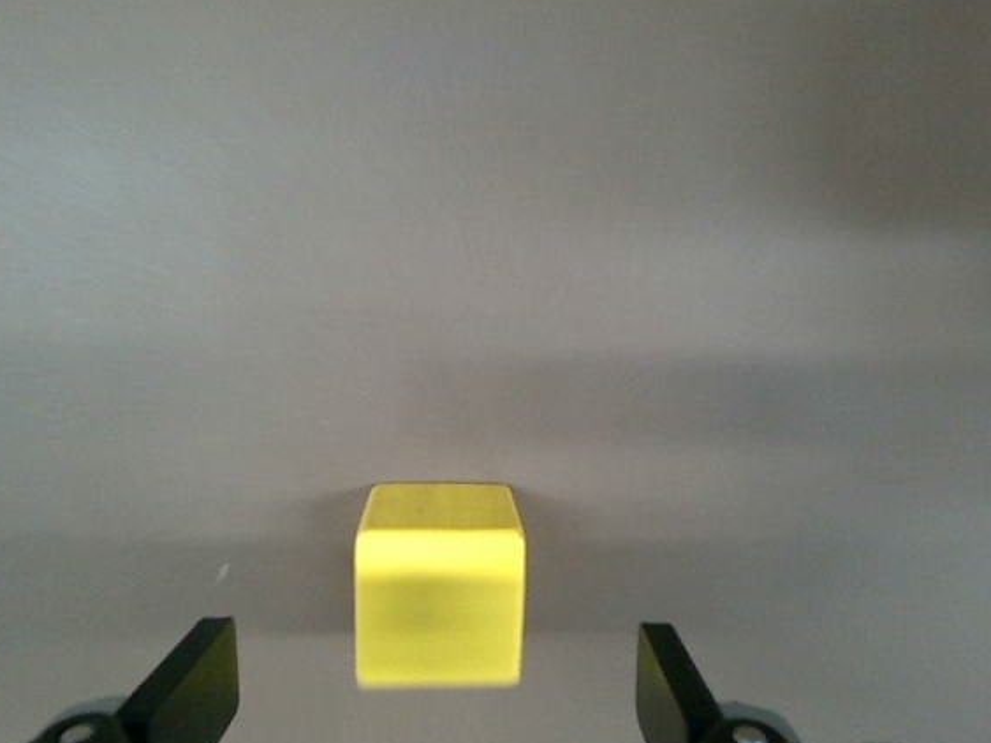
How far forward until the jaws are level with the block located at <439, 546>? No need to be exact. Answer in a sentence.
To be level with the block located at <439, 546>, the gripper must still advance 4 centimetres.
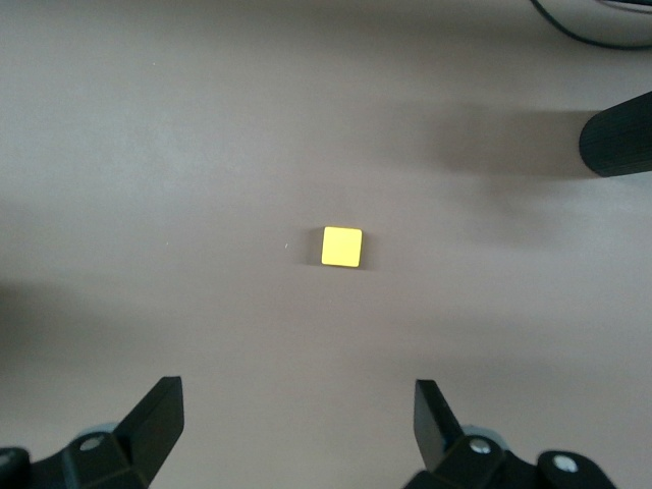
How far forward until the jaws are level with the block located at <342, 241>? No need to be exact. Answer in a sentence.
To be level with the block located at <342, 241>, the gripper must still advance 37 centimetres.
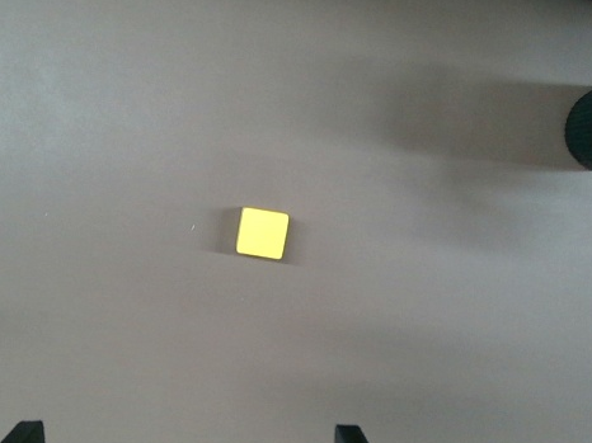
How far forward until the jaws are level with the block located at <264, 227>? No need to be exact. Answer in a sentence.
To be level with the block located at <264, 227>, the gripper must still advance 38 centimetres.
